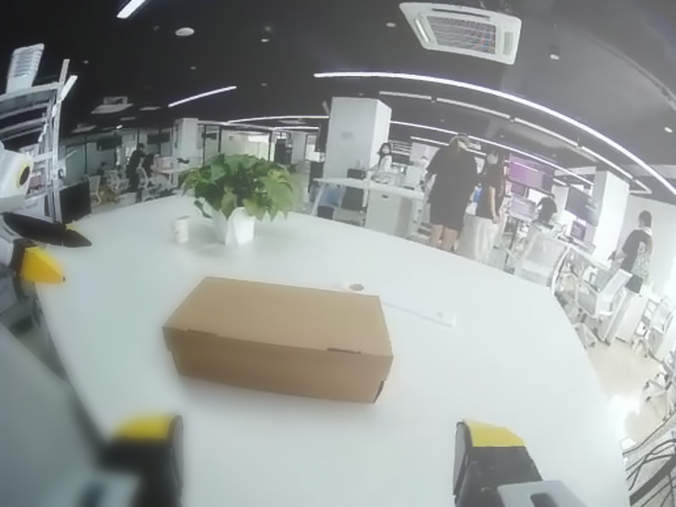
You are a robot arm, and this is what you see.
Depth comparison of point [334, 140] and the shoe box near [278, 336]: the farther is point [334, 140].
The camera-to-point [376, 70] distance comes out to 368.4 centimetres.
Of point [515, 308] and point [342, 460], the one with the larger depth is point [515, 308].
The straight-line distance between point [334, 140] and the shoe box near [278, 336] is 595.7 centimetres.
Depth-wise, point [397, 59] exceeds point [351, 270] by 255.7 centimetres.
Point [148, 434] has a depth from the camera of 6.5 centimetres.
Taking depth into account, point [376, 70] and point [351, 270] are 421.3 centimetres apart.
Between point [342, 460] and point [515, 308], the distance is 69.9 centimetres.
